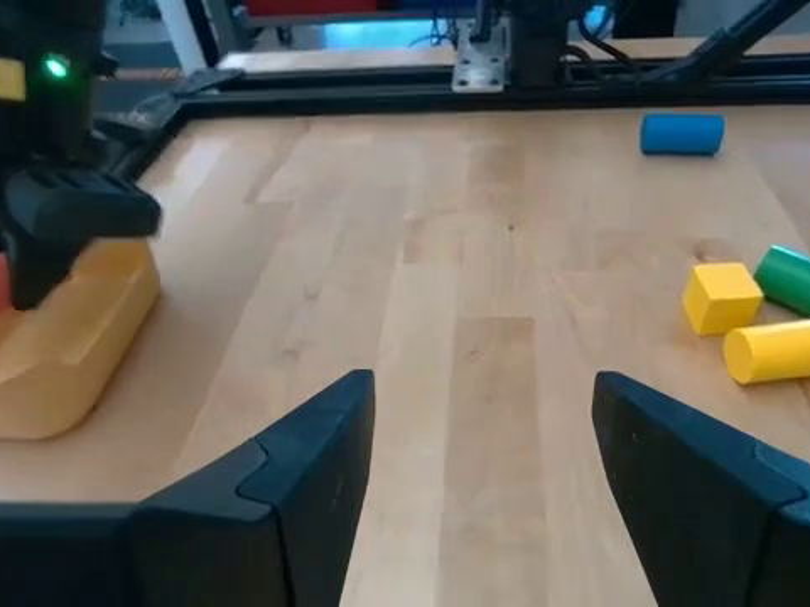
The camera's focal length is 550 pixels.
<question>If the blue cylinder at (675,134) drifted to the right in the image, would it gain clearance from the green block at (804,285)?</question>
<answer>No</answer>
<question>Suppose the image is mirrored across its horizontal midline. Is the blue cylinder at (675,134) then left or right of centre?</question>
<answer>Right</answer>
<question>Seen from the camera, would moving rightward make the gripper's sideways miss of the green block at (804,285) worse?</question>
<answer>No</answer>
